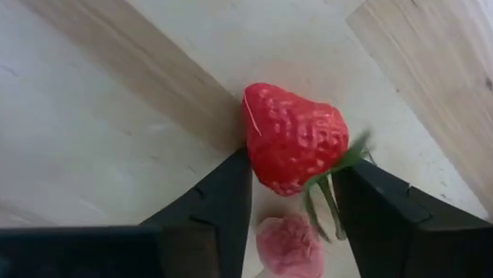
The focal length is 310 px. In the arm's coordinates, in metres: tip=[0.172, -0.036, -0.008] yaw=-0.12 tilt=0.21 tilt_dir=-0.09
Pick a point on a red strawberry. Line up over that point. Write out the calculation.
Red strawberry: pixel (297, 132)
Going straight down, the gripper lands at: (300, 161)
Gap right in the image ≈ -0.006 m
Gap up in the image ≈ 0.018 m
Image right, in the arm's axes = (cos(yaw), sin(yaw)) = (cos(-0.12), sin(-0.12)) = (0.993, -0.120)
Image up, in the arm's axes = (-sin(yaw), cos(yaw)) = (0.120, 0.993)
Move = gap right × image right + gap up × image up = -0.006 × (0.993, -0.120) + 0.018 × (0.120, 0.993) = (-0.004, 0.019) m
Goal = tip + move = (0.172, -0.036) + (-0.004, 0.019) = (0.168, -0.017) m
Distance to move = √((-0.004)² + 0.019²) = 0.019 m
Lined up to begin with (within 0.02 m)? 0.019 < 0.02, so yes
